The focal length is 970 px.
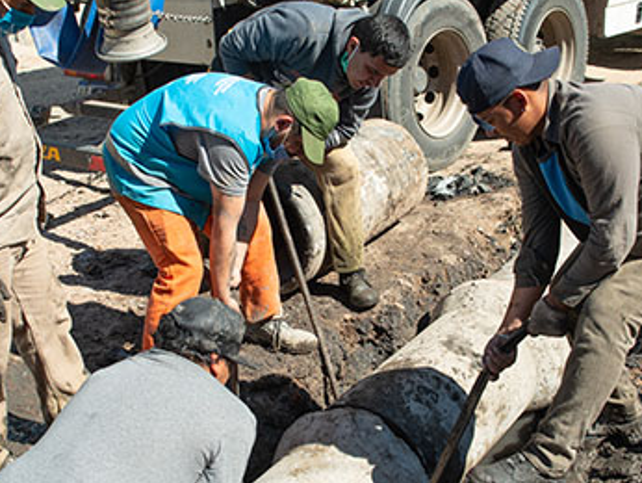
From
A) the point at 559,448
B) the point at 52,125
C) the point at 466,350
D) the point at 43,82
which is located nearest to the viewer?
the point at 559,448

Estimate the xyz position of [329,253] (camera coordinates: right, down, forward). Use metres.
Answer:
(0.05, 0.07, 5.51)

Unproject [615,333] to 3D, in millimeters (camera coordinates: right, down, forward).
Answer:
(1058, 331, 3528)

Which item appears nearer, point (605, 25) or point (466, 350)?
point (466, 350)

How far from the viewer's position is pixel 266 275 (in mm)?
4781

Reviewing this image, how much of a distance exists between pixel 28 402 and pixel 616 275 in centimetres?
288

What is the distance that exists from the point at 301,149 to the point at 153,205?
0.70 m

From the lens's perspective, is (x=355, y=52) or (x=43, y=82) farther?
(x=43, y=82)

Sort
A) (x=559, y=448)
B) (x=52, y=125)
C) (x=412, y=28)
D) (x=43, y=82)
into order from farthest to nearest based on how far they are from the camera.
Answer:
(x=43, y=82) → (x=52, y=125) → (x=412, y=28) → (x=559, y=448)

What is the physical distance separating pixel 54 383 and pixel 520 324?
1.93m

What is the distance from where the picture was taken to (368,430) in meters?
3.89

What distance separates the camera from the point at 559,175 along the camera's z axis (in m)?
3.50

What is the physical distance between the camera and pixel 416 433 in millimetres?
3993

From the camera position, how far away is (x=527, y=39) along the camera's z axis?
7791 mm

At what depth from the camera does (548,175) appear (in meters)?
3.52

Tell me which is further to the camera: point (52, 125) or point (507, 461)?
point (52, 125)

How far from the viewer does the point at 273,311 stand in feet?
16.0

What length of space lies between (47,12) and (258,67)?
5.92 ft

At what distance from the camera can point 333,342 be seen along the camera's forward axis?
5.26 m

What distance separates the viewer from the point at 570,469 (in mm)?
3813

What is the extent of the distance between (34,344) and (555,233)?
7.06 feet

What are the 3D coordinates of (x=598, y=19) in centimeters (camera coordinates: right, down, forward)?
(257, -206, 915)

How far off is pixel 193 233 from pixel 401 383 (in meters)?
1.18
